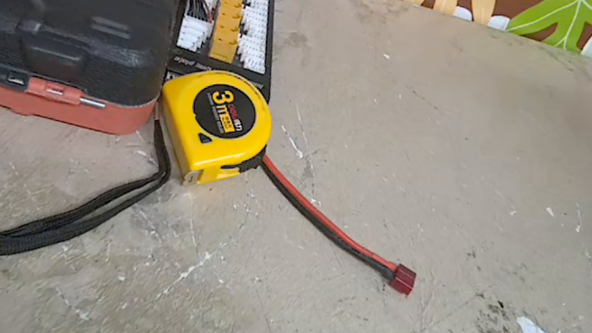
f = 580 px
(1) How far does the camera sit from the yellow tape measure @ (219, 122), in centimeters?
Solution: 31.4cm.
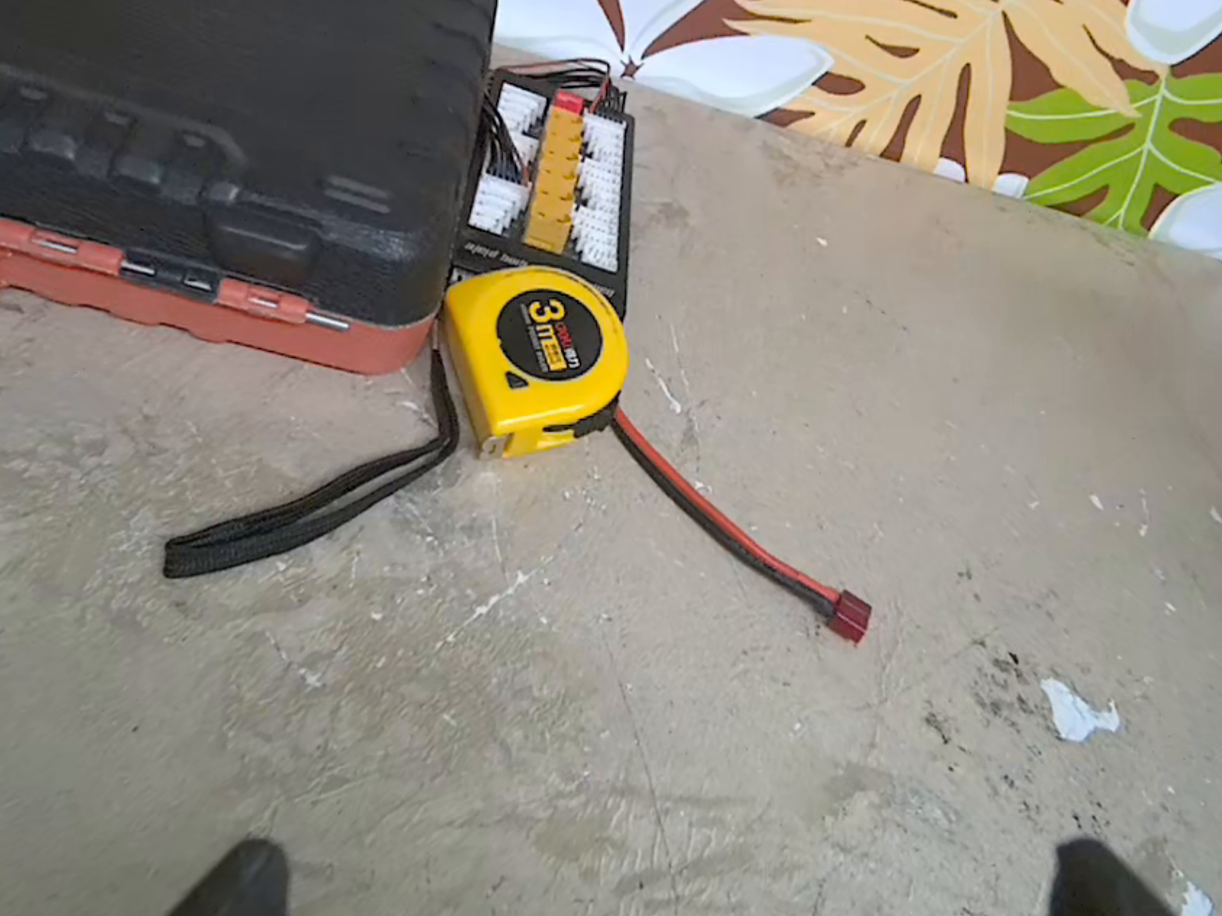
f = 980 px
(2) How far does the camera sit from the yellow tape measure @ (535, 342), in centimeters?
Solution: 31.4cm.
